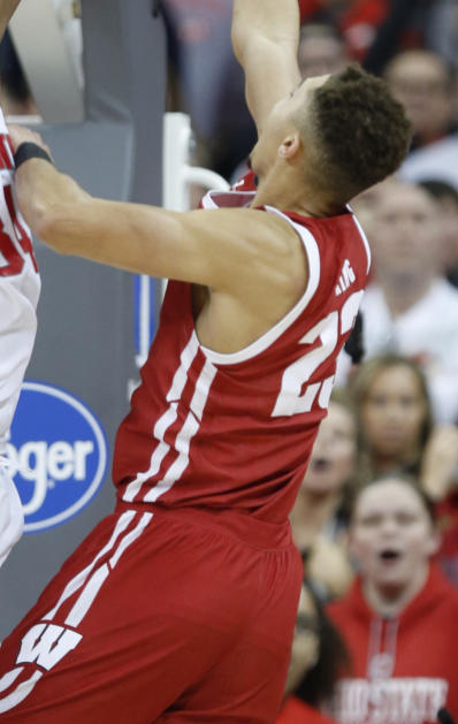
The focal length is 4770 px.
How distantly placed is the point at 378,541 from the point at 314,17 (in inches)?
320

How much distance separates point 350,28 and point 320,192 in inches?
515

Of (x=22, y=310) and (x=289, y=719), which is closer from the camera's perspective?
(x=22, y=310)

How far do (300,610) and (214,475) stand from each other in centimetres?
471

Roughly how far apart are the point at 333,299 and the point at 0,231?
2.36ft

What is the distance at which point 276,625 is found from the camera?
9.95 m

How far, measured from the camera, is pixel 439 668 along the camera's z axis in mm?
15182

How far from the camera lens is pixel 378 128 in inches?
388

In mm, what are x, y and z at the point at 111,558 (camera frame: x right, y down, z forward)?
(-245, 408, 9883)

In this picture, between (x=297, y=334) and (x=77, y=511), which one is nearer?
(x=297, y=334)

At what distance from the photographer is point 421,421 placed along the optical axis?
17.3 m

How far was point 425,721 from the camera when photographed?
15062mm

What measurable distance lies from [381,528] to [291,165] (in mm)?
5493

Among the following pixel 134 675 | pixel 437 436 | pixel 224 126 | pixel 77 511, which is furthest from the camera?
pixel 224 126

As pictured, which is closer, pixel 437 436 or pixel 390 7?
pixel 437 436

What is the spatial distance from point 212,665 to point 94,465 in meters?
3.46

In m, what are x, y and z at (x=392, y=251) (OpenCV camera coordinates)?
(0.65, -0.44, 19.00)

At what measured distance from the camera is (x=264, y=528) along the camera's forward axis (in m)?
10.1

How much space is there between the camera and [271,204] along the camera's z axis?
10088mm

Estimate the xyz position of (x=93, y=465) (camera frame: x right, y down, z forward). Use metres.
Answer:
(-0.38, 0.29, 13.27)

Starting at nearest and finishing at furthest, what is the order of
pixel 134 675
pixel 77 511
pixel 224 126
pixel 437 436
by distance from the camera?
pixel 134 675, pixel 77 511, pixel 437 436, pixel 224 126

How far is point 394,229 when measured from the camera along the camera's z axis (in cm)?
1903

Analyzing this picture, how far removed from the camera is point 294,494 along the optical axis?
10379mm
